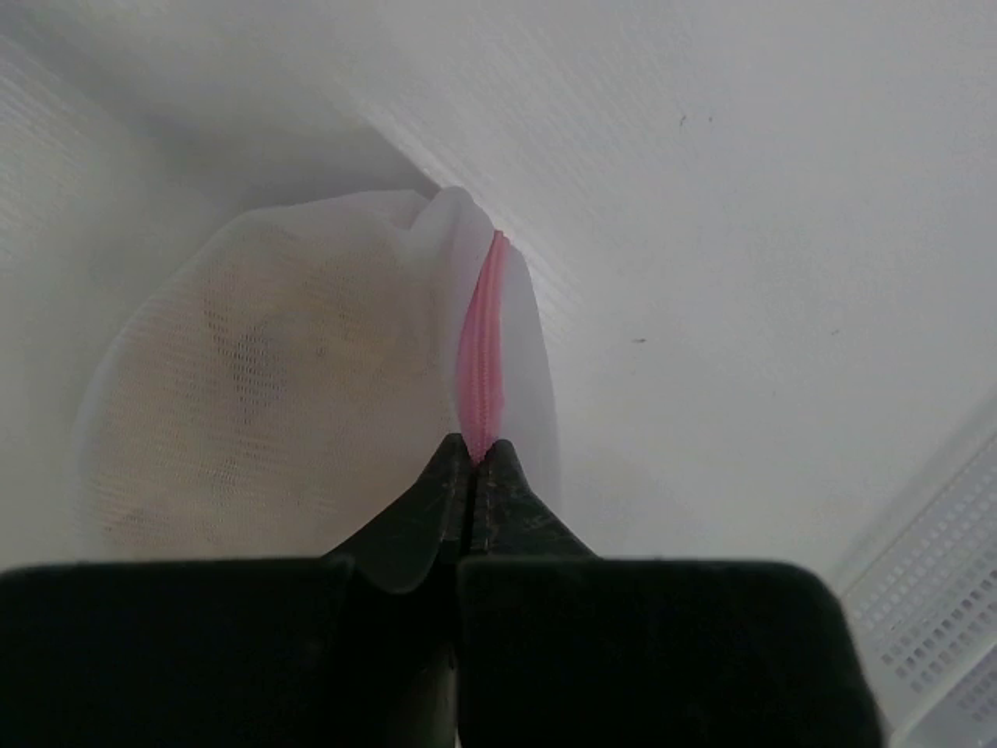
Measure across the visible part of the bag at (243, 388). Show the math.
True size ≈ 17.8 cm
Endpoints: (80, 415), (542, 341)
Size in pixels = sqrt((542 - 80)^2 + (415 - 341)^2) = 468 px
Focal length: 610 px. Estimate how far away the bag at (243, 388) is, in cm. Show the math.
Depth = focal length * true size / size in pixels = 610 * 17.8 / 468 = 23.2 cm
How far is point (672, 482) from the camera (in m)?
0.364
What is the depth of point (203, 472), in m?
0.233
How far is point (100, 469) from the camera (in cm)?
22.0
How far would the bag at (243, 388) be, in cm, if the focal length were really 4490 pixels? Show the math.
Depth = focal length * true size / size in pixels = 4490 * 17.8 / 468 = 170.8 cm
